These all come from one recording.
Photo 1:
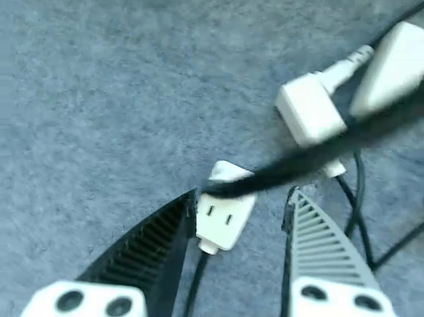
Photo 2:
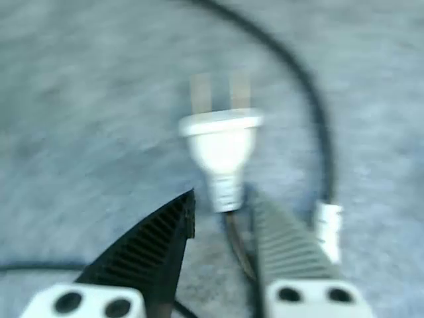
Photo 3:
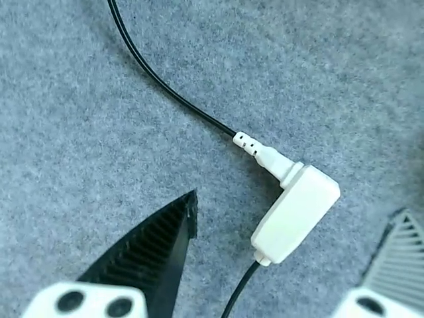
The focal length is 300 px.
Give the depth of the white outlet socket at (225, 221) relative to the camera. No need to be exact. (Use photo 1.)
17cm
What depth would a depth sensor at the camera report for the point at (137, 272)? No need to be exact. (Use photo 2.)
9cm
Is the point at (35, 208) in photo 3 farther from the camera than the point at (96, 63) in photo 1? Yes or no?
no
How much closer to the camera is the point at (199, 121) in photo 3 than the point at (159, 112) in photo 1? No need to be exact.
4cm
